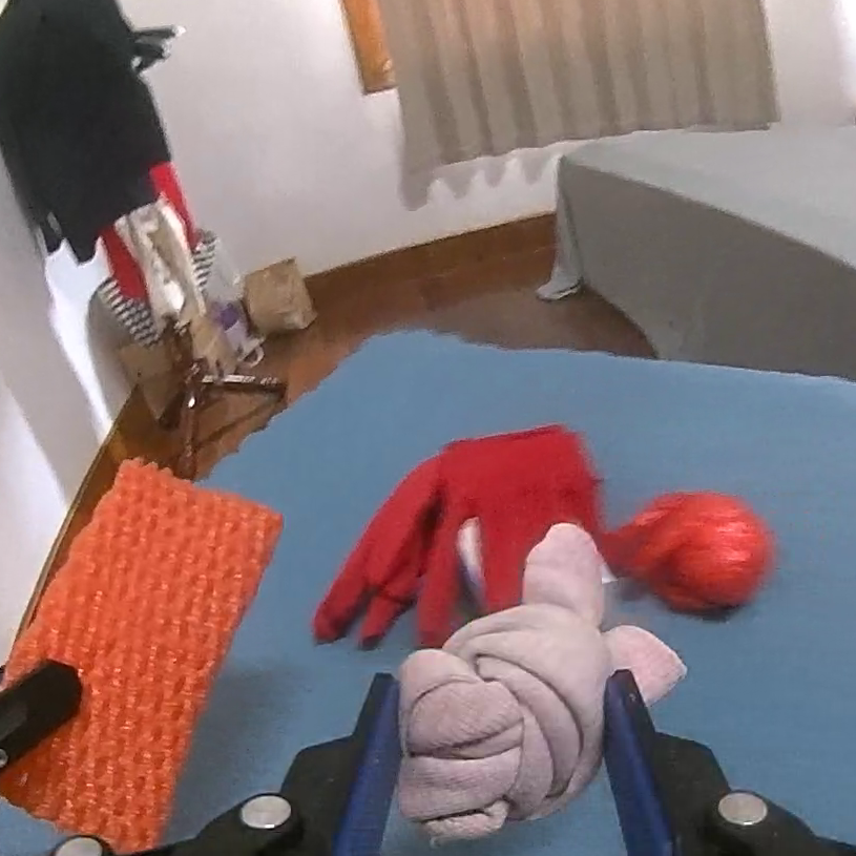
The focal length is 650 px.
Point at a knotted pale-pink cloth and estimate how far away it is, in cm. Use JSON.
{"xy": [503, 710], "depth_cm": 10.7}
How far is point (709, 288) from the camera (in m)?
1.234
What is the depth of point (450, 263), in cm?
237.1
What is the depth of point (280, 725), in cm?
28.3
